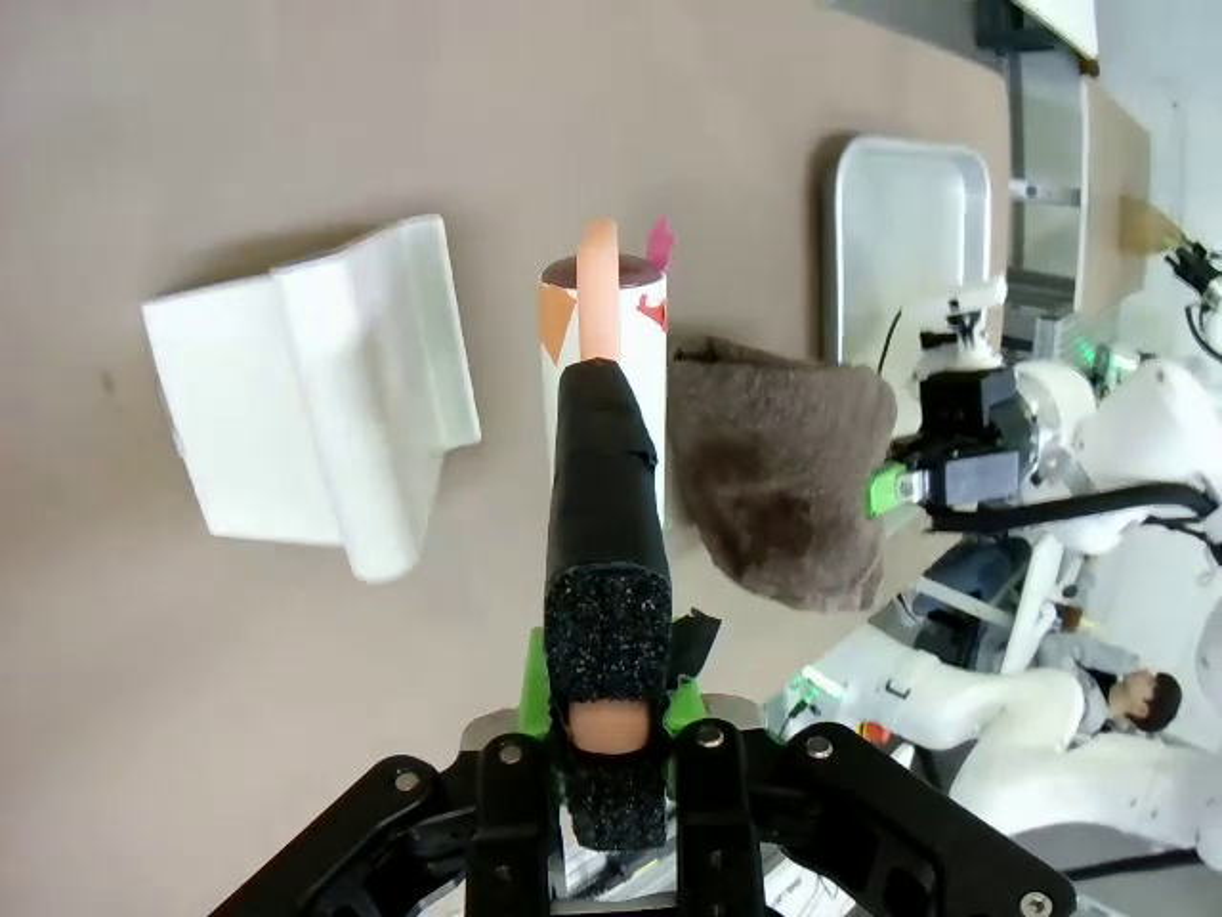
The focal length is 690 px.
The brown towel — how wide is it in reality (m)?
0.116

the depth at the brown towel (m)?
0.363

